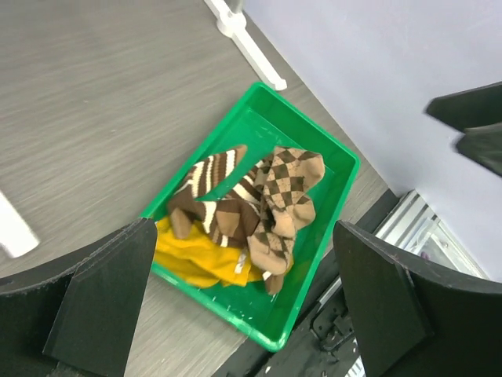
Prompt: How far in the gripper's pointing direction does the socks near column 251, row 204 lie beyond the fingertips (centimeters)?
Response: Roughly 20.8 centimeters ahead of the tips.

